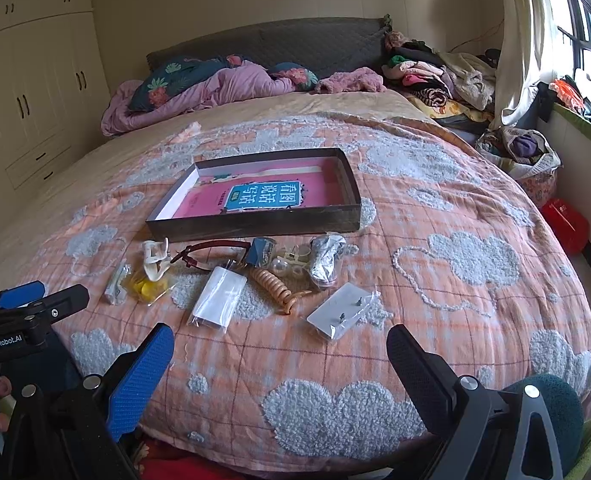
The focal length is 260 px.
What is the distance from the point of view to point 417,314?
9.23 inches

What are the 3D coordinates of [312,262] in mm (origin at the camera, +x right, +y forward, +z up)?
(18, 277, -24)

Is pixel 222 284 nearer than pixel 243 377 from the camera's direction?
No

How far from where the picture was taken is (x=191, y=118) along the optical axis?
4.025 ft

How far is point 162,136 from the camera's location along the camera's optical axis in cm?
103.1

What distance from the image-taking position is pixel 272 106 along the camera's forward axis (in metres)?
1.17

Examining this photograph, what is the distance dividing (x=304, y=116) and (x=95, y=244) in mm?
774

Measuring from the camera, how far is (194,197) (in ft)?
1.50

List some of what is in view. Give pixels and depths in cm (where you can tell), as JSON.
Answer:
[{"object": "red bin", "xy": [565, 226]}, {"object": "flat clear bag", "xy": [219, 296]}, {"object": "earring card", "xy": [340, 308], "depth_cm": 24.5}, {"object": "dark shallow box", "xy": [258, 226], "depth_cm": 33.8}, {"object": "red-strapped watch", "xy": [214, 248]}, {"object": "orange coil tie", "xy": [275, 289]}]

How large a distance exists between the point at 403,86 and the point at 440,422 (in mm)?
1897

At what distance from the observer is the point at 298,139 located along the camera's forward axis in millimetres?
679

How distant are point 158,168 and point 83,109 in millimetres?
2392

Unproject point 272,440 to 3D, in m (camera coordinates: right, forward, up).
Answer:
(-0.018, 0.188, -0.182)

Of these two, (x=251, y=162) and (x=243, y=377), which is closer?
(x=243, y=377)

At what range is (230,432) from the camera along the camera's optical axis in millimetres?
193

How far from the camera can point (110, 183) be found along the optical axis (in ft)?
2.05

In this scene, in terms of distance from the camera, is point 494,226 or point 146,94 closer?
point 494,226

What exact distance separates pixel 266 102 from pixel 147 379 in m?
1.43
